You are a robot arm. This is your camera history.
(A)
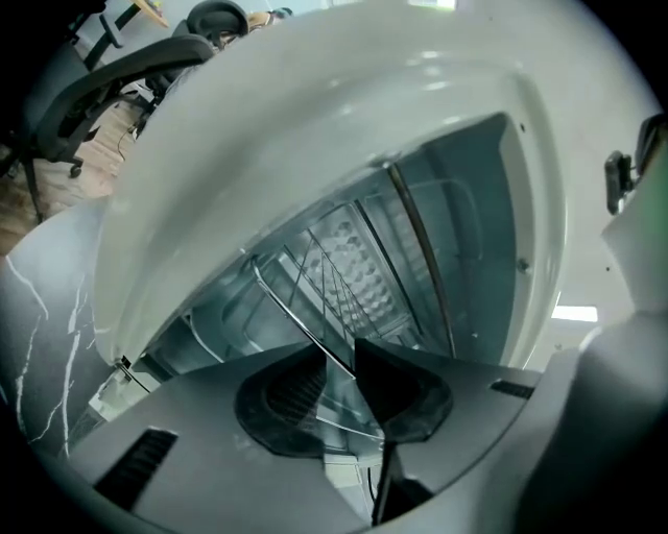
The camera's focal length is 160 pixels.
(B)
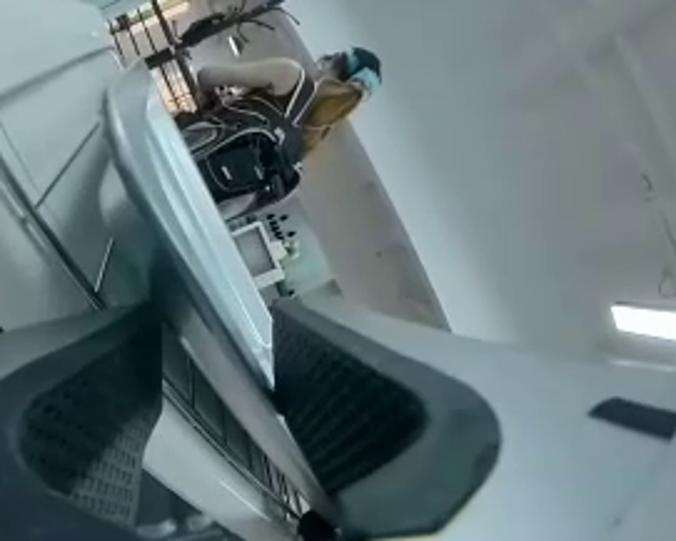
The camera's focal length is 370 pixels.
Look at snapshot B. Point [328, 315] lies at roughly 4 in from the camera.
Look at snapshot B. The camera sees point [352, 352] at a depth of 3 in.
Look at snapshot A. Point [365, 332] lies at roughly 14 in from the camera.
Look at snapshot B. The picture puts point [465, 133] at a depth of 137 in.
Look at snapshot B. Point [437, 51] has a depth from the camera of 132 in.
